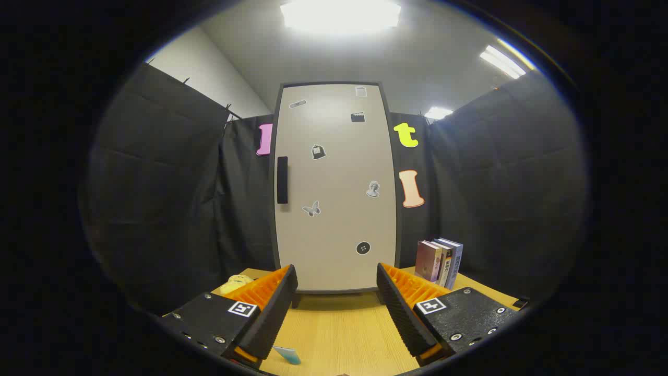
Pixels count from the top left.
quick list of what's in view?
A pale cabinet door with stickers and a handle, a few books, cut-out letters on dark curtains, a wooden table, ceiling lights and two gripper fingers.
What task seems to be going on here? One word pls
Opening
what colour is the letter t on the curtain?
Bright yellow-green
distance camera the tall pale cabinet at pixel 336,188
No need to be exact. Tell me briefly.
About 461 mm.
